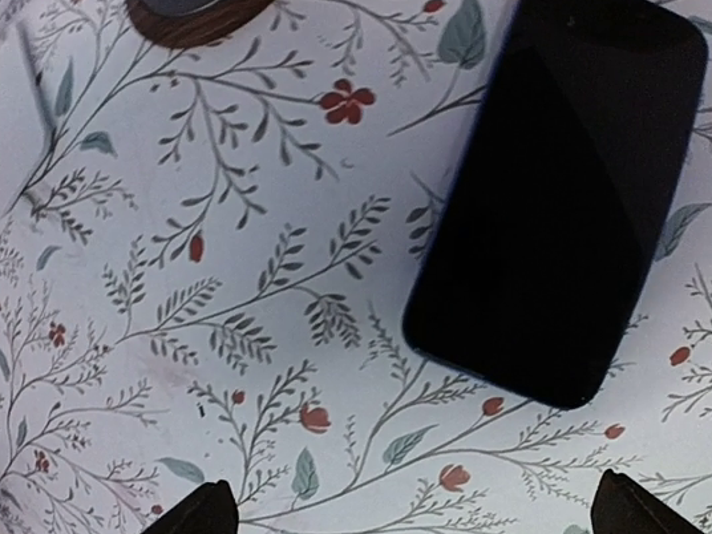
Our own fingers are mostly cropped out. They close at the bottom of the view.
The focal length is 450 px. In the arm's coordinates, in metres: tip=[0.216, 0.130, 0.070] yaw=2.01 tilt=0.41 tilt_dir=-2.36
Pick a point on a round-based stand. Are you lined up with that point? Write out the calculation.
Round-based stand: at (185, 4)
Spot straight below the gripper: (437, 416)
Error right in the picture ≈ -0.098 m
Error up in the picture ≈ 0.164 m
Picture right, in the arm's axes = (cos(yaw), sin(yaw)) = (cos(2.01), sin(2.01)) = (-0.425, 0.905)
Picture up, in the arm's axes = (-sin(yaw), cos(yaw)) = (-0.905, -0.425)
Move = error right × picture right + error up × picture up = -0.098 × (-0.425, 0.905) + 0.164 × (-0.905, -0.425) = (-0.107, -0.158) m
New position = tip + move = (0.216, 0.130) + (-0.107, -0.158) = (0.109, -0.028) m
Length of the move = √((-0.107)² + (-0.158)²) = 0.191 m
Lined up (within 0.02 m)? 0.191 ≥ 0.02, so no
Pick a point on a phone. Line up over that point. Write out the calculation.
Phone: at (525, 294)
Spot straight below the gripper: (437, 416)
Error right in the picture ≈ 0.029 m
Error up in the picture ≈ 0.044 m
Picture right, in the arm's axes = (cos(yaw), sin(yaw)) = (cos(2.01), sin(2.01)) = (-0.425, 0.905)
Picture up, in the arm's axes = (-sin(yaw), cos(yaw)) = (-0.905, -0.425)
Move = error right × picture right + error up × picture up = 0.029 × (-0.425, 0.905) + 0.044 × (-0.905, -0.425) = (-0.052, 0.008) m
New position = tip + move = (0.216, 0.130) + (-0.052, 0.008) = (0.164, 0.138) m
Length of the move = √((-0.052)² + 0.008²) = 0.053 m
Lined up to begin with (within 0.02 m)? 0.053 ≥ 0.02, so no
